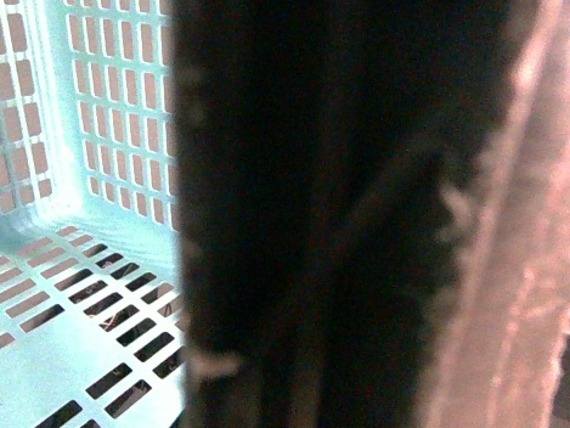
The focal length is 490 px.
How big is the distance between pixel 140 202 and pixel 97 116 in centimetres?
6.1

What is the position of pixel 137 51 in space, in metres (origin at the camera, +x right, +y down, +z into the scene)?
(-0.083, -0.091, 0.267)

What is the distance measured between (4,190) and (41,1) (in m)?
0.12

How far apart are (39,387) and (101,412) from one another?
35mm

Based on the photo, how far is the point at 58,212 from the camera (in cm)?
32.8

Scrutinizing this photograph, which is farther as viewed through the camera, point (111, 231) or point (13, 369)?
point (111, 231)

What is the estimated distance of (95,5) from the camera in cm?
26.5

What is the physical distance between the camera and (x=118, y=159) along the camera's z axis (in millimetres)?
308

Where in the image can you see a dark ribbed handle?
(343,201)

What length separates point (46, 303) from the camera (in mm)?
265

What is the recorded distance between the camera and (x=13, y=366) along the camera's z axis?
0.23 metres

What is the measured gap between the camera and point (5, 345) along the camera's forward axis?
0.24 m

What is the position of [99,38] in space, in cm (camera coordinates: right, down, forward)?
(-10.9, -10.3, 27.5)

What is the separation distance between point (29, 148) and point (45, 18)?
3.22 inches

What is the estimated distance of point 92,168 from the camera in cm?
32.1

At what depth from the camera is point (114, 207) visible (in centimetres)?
32.4
